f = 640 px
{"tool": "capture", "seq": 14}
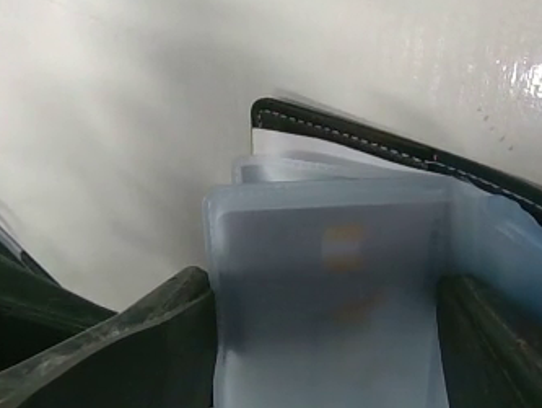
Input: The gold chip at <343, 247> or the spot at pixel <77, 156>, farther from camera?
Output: spot at pixel <77, 156>
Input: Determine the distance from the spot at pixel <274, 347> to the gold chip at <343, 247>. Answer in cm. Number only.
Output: 3.0
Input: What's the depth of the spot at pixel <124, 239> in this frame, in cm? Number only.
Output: 28.9
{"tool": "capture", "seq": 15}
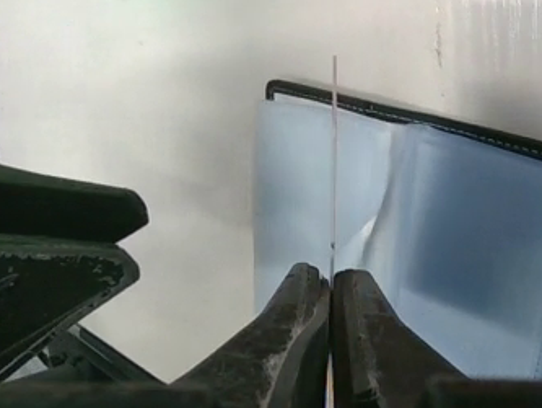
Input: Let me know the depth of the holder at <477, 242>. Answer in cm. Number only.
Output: 18.6
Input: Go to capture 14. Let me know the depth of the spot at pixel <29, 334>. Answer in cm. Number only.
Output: 18.0
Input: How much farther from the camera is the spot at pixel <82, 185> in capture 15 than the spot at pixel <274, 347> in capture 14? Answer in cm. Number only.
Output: 10.5
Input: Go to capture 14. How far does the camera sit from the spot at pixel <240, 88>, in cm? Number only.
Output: 19.2
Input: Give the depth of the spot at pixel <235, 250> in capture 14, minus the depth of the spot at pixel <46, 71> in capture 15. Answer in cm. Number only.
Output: -36.9
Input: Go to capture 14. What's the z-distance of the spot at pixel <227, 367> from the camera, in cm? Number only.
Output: 15.1
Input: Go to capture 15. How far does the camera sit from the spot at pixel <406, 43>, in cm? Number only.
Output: 20.6
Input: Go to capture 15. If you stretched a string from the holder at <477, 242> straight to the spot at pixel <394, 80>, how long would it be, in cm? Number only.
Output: 6.2
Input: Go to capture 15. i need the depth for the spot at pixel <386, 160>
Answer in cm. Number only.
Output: 21.6
